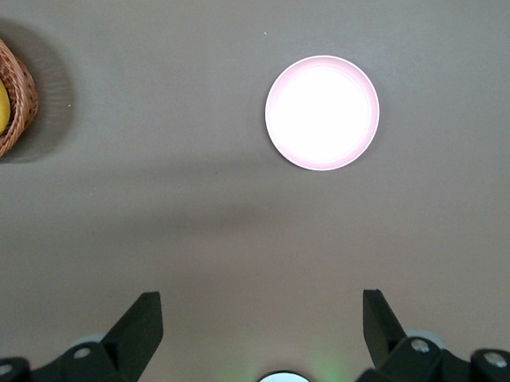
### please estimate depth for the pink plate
approximately 59.8 cm

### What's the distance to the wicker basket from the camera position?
approximately 53.3 cm

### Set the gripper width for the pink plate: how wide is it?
approximately 19.6 cm

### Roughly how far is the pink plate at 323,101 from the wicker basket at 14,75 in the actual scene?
approximately 49.7 cm

